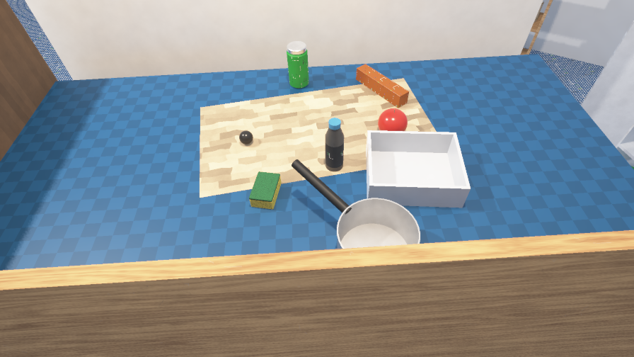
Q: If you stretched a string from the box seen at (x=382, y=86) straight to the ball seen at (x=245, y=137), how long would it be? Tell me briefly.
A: Around 46.1 cm.
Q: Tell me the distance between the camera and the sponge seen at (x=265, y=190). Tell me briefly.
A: The depth is 92.6 cm.
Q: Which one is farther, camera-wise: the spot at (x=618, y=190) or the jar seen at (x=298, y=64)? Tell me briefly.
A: The jar seen at (x=298, y=64) sits farther back.
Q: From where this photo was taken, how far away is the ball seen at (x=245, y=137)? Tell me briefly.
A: Maybe 105.8 cm.
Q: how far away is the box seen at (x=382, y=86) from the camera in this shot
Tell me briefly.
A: Close to 118.4 cm.
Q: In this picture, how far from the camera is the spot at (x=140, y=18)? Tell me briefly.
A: Looks like 129.9 cm.
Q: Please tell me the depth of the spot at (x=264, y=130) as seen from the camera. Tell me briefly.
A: It's roughly 112.5 cm from the lens.
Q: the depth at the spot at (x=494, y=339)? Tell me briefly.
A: Somewhere near 53.0 cm.
